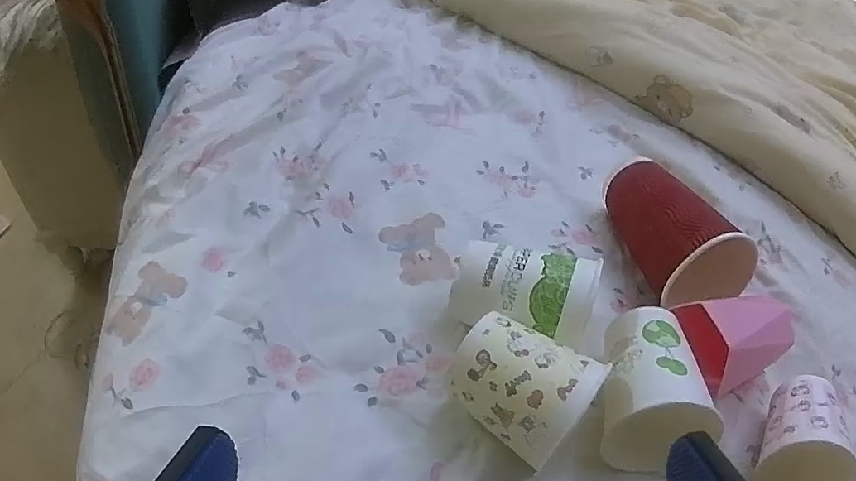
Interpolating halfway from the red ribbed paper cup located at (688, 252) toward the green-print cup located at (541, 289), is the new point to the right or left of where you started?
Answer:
left
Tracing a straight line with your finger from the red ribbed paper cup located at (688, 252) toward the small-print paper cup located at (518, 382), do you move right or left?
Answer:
left
